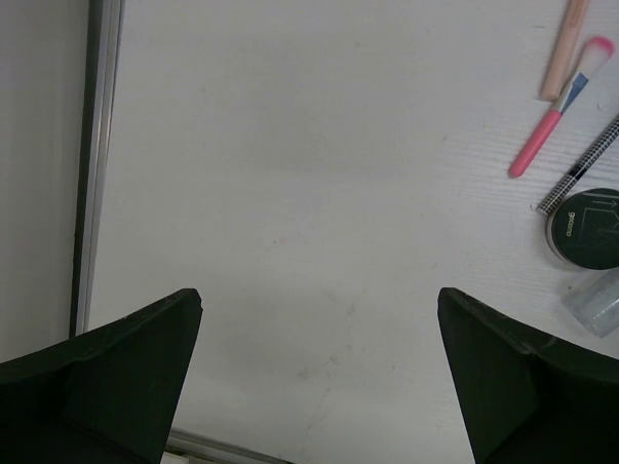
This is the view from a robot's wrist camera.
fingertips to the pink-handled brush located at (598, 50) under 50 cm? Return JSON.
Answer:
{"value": true}
